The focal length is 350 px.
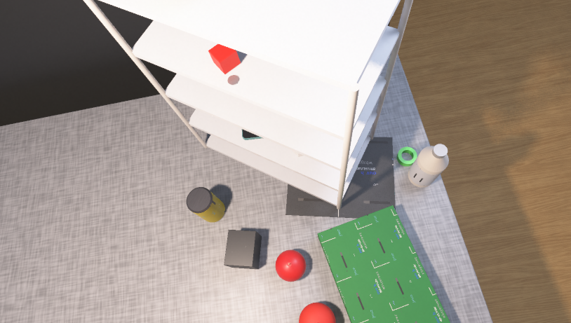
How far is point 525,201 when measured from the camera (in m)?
1.699

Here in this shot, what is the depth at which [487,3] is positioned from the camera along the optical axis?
2.153m

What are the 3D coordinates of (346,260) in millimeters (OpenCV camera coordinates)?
(144, 235, 816)

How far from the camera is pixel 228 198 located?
0.965 metres

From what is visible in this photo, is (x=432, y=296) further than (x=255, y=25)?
Yes

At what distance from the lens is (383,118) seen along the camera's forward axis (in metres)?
1.002

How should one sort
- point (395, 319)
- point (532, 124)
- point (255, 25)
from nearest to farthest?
point (255, 25), point (395, 319), point (532, 124)

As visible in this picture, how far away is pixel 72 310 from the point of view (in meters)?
0.902

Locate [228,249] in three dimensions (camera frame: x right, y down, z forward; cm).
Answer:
(-13.8, 21.2, 83.2)

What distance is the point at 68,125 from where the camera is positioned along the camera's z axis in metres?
1.115

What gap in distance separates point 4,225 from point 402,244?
43.66 inches

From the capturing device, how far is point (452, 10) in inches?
85.24

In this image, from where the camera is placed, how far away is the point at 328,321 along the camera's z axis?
2.496ft

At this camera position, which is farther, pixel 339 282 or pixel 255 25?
pixel 339 282

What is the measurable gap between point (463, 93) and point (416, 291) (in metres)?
1.529

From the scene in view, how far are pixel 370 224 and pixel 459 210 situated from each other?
3.614ft

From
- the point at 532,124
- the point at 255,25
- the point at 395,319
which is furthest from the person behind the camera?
the point at 532,124

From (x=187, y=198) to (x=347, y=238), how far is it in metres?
0.401

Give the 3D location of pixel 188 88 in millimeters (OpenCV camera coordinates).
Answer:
(-213, -160, 757)

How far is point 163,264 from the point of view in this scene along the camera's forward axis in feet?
3.013

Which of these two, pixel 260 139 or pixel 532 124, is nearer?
pixel 260 139

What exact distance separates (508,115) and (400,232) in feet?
4.816

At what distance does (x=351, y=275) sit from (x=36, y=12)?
1.029 metres
